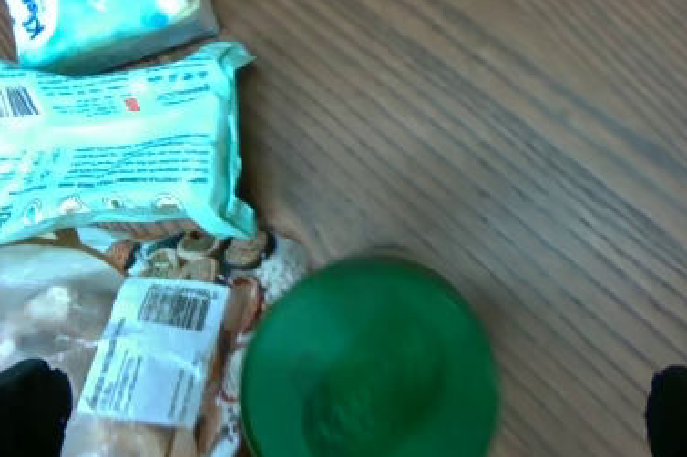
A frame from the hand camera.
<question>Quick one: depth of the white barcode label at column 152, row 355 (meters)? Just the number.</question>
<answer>0.201</answer>
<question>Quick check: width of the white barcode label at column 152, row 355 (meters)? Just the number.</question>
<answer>0.037</answer>
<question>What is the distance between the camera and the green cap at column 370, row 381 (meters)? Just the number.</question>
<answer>0.147</answer>
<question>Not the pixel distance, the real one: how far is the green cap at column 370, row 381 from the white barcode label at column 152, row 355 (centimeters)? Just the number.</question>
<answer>9.3</answer>
